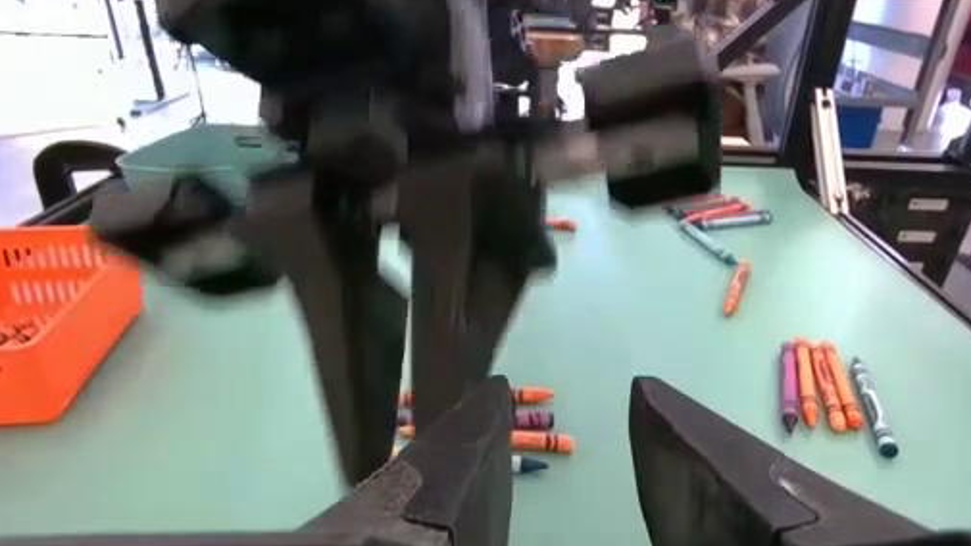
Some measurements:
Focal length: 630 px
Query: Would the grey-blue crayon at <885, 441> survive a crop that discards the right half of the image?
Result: No
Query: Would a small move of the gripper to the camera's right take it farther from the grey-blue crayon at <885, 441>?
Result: No
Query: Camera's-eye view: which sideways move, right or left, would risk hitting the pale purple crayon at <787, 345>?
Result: Right
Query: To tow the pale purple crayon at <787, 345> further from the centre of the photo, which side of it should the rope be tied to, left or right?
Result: Right
